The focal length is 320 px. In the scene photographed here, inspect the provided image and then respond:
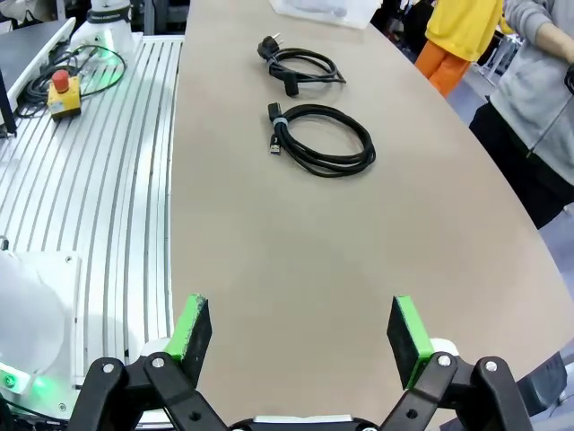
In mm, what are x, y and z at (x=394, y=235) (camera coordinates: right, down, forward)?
(127, 15, 381)

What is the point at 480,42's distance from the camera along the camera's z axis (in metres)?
1.40

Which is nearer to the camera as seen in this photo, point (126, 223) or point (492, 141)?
point (126, 223)

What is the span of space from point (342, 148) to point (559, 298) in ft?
1.44

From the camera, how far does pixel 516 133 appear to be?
64.4cm

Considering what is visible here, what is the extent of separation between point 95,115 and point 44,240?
1.084ft

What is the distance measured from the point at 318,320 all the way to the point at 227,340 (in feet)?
0.29

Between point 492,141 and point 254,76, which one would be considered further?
point 492,141

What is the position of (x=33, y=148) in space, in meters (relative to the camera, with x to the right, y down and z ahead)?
(-0.534, -0.156, 0.516)

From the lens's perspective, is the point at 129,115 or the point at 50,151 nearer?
the point at 50,151

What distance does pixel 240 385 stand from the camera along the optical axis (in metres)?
0.24

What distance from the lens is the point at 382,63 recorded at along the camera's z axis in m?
0.71

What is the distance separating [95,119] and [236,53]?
0.34 metres

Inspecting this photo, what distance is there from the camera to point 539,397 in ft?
2.42

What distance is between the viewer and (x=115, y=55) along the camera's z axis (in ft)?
2.37

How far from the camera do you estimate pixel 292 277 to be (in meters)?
0.32

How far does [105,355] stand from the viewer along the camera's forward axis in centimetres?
35.0

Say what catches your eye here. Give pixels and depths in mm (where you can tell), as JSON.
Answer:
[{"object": "bin", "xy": [323, 10]}, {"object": "plug cable", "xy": [300, 65]}, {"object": "yellow stop button", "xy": [62, 90], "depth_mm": 534}, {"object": "thinner cable", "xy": [323, 138]}]
